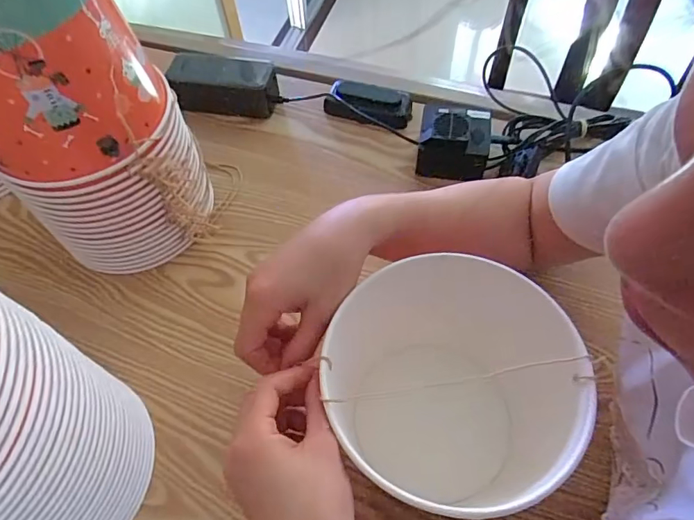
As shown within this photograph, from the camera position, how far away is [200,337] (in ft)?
1.486

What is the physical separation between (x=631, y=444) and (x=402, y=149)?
38.0 cm

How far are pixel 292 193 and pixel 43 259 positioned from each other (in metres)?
0.274

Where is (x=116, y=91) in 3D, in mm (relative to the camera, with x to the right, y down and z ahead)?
(-173, -126, 354)

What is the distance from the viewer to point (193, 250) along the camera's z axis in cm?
50.4

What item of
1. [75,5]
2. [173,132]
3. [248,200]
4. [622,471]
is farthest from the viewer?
[248,200]

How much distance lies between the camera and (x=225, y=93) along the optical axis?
1.920 feet

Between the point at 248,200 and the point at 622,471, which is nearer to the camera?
the point at 622,471

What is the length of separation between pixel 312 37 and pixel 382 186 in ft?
6.911

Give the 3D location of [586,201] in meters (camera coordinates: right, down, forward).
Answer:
(0.174, -0.043, 0.345)

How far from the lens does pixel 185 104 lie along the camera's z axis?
596 millimetres

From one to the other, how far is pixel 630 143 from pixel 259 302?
27.3cm

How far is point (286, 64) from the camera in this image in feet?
2.196

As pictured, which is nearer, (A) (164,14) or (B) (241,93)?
(B) (241,93)

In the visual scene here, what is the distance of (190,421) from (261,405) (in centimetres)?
16.5

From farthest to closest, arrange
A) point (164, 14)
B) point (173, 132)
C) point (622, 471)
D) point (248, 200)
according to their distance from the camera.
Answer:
1. point (164, 14)
2. point (248, 200)
3. point (173, 132)
4. point (622, 471)

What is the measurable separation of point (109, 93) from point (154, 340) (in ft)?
0.740

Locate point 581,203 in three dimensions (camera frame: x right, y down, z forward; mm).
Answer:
(172, -42, 347)

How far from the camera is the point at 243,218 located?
52.7cm

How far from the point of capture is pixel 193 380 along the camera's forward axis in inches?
16.94

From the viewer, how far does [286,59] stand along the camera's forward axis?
67.8 cm

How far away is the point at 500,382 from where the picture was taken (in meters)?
0.412
